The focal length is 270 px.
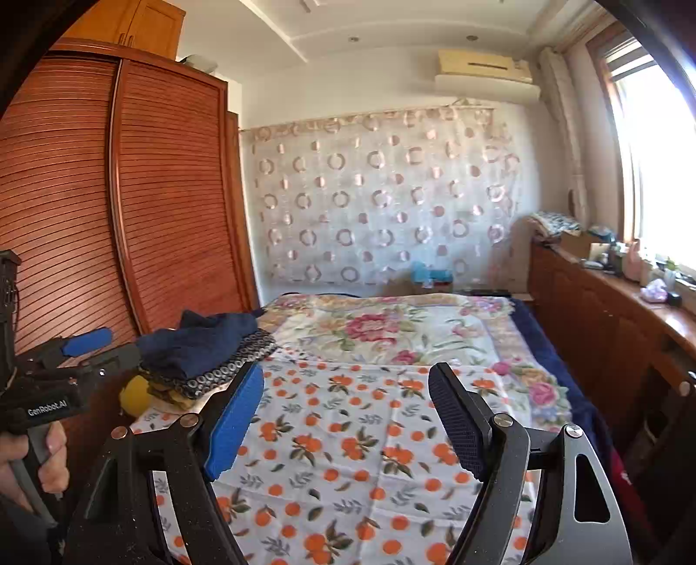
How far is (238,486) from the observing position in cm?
20.3

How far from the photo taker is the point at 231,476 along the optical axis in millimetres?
214

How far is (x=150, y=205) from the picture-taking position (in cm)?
78.0

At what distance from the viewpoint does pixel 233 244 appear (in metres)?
1.42

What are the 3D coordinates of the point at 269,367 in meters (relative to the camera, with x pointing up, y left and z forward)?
(-0.116, 0.122, 0.410)

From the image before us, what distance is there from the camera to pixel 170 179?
871 millimetres

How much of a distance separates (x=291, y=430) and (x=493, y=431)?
0.28 meters

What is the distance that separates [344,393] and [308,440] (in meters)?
0.09

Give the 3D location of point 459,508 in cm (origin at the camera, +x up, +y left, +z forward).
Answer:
(-19.1, -10.3, 16.7)

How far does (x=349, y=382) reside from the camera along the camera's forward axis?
36.7 cm

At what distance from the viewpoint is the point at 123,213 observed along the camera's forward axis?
0.65 metres

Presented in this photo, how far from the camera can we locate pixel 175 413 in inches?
12.06

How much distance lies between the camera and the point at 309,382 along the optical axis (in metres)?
0.37

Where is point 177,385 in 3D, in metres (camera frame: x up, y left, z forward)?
(-0.125, 0.235, 0.307)

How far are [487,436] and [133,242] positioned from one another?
1047 millimetres
